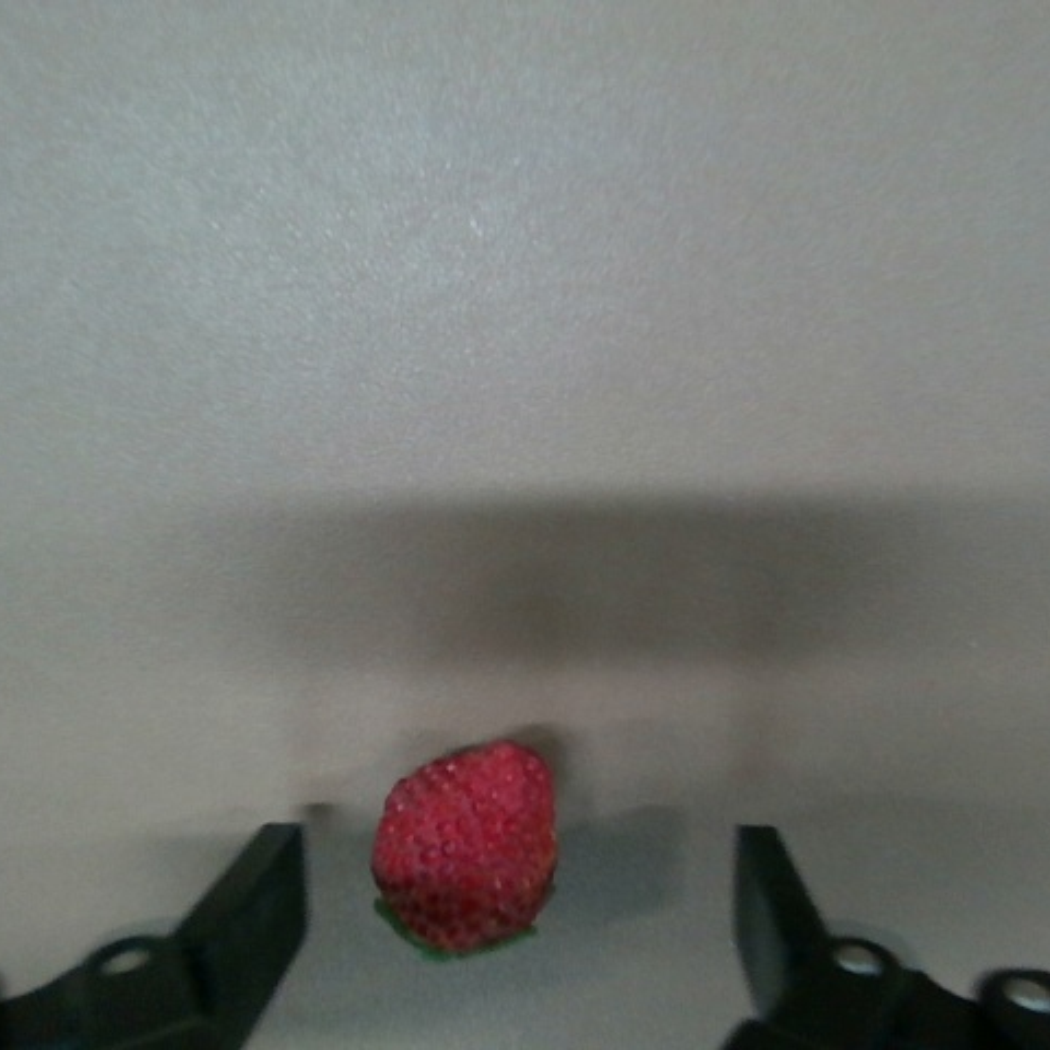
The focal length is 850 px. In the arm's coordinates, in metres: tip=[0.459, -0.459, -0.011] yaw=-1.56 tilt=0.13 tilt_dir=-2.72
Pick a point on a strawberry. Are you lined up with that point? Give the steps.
Strawberry: at (467, 832)
Going straight down, the gripper lands at: (520, 855)
Gap right in the image ≈ -0.008 m
Gap up in the image ≈ 0.019 m
Image right, in the arm's axes = (cos(yaw), sin(yaw)) = (cos(-1.56), sin(-1.56)) = (0.011, -1.000)
Image up, in the arm's axes = (-sin(yaw), cos(yaw)) = (1.000, 0.011)
Move = gap right * image right + gap up * image up = -0.008 * (0.011, -1.000) + 0.019 * (1.000, 0.011) = (0.019, 0.008) m
New position = tip + move = (0.459, -0.459) + (0.019, 0.008) = (0.478, -0.451) m
Distance to move = sqrt(0.019^2 + 0.008^2) = 0.021 m
Lined up (within 0.02 m)? 0.021 >= 0.02, so no
